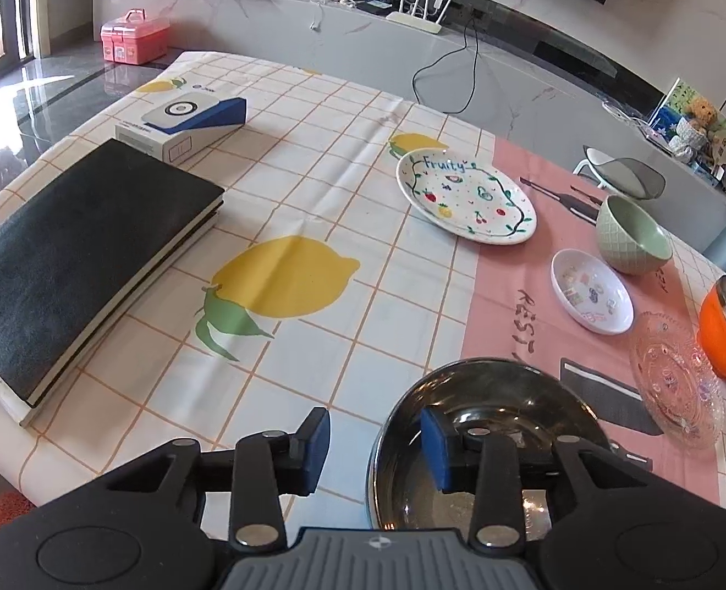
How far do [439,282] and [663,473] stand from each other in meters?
0.244

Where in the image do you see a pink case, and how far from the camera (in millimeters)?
(135, 36), 1210 millimeters

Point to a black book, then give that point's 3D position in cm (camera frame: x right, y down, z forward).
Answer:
(74, 276), at (-18.0, -1.4, 21.0)

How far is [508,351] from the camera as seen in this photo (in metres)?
0.280

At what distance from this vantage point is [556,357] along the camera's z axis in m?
0.287

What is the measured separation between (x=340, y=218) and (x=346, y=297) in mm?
80

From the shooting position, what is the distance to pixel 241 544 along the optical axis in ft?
0.182

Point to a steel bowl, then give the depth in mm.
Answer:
[487,391], 190 mm

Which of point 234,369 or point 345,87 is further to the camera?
point 345,87

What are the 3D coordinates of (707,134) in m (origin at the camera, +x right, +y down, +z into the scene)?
(1.374, -0.679, 1.122)

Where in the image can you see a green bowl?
(632, 234)

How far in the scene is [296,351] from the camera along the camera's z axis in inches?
9.65

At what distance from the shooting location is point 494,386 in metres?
0.190

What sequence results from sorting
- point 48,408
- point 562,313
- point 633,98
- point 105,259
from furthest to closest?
point 633,98 → point 562,313 → point 105,259 → point 48,408

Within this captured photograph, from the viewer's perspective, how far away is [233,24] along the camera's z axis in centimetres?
133.6

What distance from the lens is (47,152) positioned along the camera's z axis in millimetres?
309

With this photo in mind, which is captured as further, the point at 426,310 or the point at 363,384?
the point at 426,310

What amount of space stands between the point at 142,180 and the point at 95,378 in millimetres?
154

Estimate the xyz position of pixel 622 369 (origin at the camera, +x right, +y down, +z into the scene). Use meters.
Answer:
(0.220, 0.061, 0.295)

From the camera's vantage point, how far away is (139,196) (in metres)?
0.262

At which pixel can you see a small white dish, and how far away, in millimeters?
[590, 291], 344 millimeters

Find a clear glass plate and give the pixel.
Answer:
(674, 380)

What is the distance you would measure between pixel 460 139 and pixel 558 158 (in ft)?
3.692
